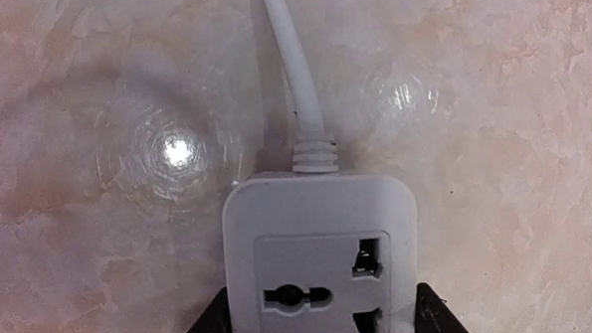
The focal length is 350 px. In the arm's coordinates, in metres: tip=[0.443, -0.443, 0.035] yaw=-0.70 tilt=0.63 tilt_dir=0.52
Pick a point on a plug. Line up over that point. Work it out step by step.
Plug: at (319, 248)
Where the gripper would land: (323, 302)
Offset right in the image ~ -0.005 m
Offset up in the image ~ 0.020 m
Image right, in the arm's axes = (cos(yaw), sin(yaw)) = (cos(-0.70), sin(-0.70)) = (0.765, -0.644)
Image up, in the arm's axes = (-sin(yaw), cos(yaw)) = (0.644, 0.765)
Move = offset right * image right + offset up * image up = -0.005 * (0.765, -0.644) + 0.020 * (0.644, 0.765) = (0.009, 0.019) m
Goal = tip + move = (0.443, -0.443) + (0.009, 0.019) = (0.452, -0.424) m
Length of the move = sqrt(0.009**2 + 0.019**2) = 0.021 m
Lined up before the move (within 0.02 m)? 0.021 >= 0.02, so no
